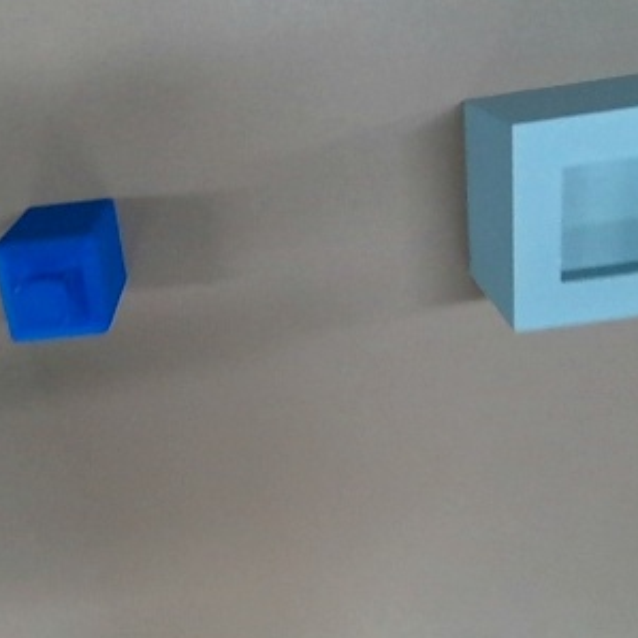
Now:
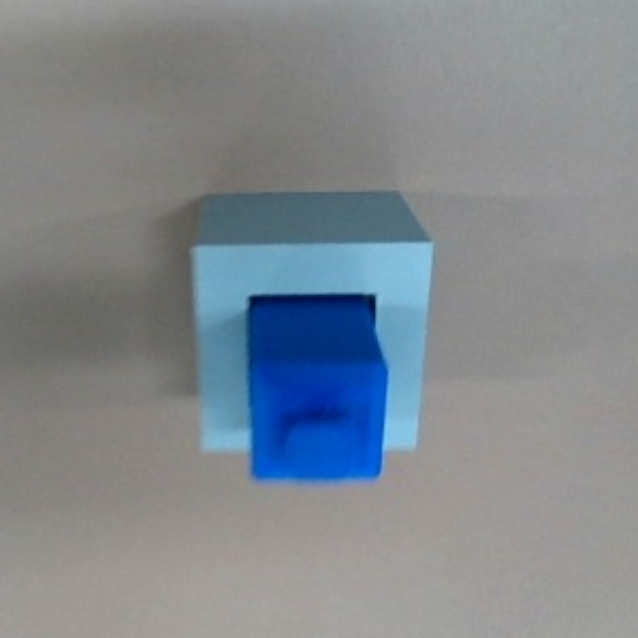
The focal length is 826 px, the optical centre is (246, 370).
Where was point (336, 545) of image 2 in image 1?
[589, 443]
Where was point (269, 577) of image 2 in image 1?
[524, 484]
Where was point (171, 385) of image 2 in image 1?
[429, 296]
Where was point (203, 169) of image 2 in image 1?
[461, 74]
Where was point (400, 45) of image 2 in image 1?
out of view
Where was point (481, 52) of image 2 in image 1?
out of view
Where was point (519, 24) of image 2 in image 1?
out of view
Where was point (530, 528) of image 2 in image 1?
out of view
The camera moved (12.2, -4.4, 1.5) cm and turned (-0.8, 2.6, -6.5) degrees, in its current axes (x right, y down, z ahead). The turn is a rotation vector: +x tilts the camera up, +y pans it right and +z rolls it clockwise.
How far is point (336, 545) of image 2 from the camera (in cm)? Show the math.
Same point in image 1: (589, 443)
Lens distortion: small
With the camera's turn undone = (589, 443) rotated by (0.8, -2.6, 6.5) degrees = (536, 466)
Disparity in x = 536 - 336 = 200 px
Pixels from centre = 536 - 246 = 290 px
Depth = (focal length * move right - pixels from centre * move ahead) / disparity = (826 * 12.2 - 290 * 1.5) / 200 = (10077.2 - 435) / 200 = 9642.2 / 200 = 48.2 cm
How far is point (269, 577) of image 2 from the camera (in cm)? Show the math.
Same point in image 1: (524, 484)
Lens distortion: small
With the camera's turn undone = (524, 484) rotated by (0.8, -2.6, 6.5) degrees = (469, 499)
Disparity in x = 469 - 269 = 200 px
Pixels from centre = 469 - 246 = 223 px
Depth = (focal length * move right - pixels from centre * move ahead) / disparity = (826 * 12.2 - 223 * 1.5) / 200 = (10077.2 - 334.5) / 200 = 9742.7 / 200 = 48.7 cm
